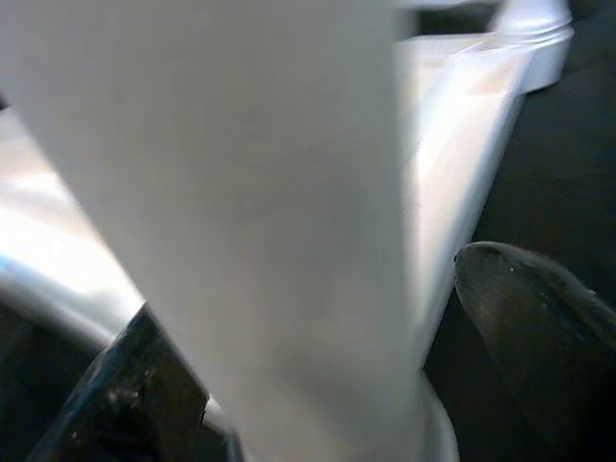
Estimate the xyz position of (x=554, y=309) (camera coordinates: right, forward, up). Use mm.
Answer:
(43, 68, -15)

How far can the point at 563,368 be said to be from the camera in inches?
2.59

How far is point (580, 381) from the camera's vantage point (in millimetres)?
63

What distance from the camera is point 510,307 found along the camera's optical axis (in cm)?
7.9

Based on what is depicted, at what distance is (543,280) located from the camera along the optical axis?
0.238ft

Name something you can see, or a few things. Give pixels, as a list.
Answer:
- leg [242, 192]

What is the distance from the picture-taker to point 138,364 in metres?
0.069

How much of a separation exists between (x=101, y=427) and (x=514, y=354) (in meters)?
0.074

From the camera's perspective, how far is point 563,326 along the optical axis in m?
0.066

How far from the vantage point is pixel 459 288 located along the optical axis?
10.0cm

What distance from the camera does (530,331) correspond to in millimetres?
73

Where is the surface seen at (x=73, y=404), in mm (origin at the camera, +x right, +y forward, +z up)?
(-36, 59, -27)
